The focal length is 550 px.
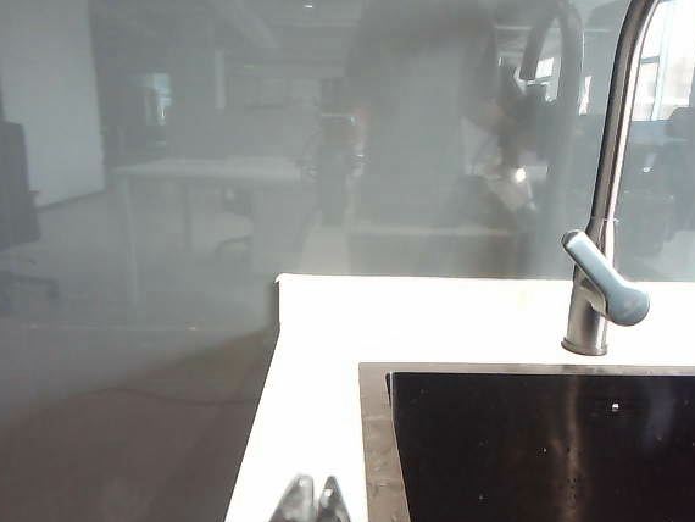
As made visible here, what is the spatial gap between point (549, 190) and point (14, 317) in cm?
63.5

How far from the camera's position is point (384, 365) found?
514 mm

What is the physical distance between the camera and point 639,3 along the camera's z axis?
0.492 metres

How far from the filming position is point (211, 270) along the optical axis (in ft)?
2.129

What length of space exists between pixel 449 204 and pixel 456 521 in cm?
33.6

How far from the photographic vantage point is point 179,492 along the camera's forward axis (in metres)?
0.720

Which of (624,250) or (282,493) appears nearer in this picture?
(282,493)

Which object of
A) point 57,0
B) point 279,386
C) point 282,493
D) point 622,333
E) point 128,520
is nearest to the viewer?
point 282,493

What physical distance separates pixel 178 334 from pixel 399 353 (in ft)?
0.903

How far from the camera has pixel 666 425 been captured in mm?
518

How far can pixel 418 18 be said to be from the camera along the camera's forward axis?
58.7 cm

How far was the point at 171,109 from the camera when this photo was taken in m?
0.605

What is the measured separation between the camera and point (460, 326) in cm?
63.9

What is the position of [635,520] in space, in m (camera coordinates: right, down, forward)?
(0.286, 0.257, 0.534)

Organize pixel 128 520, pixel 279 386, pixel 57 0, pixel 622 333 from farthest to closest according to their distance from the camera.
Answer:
1. pixel 128 520
2. pixel 622 333
3. pixel 57 0
4. pixel 279 386

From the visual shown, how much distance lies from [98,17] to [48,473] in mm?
545

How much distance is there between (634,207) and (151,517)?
0.717 m

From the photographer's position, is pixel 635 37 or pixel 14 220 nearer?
pixel 635 37

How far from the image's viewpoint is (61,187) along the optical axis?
0.623m

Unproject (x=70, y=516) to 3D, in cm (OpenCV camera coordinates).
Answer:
(-35.8, 33.0, 72.6)

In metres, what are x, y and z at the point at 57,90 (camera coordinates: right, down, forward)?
(-0.302, -0.177, 0.599)

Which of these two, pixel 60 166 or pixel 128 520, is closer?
pixel 60 166

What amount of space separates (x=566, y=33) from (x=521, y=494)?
479 mm
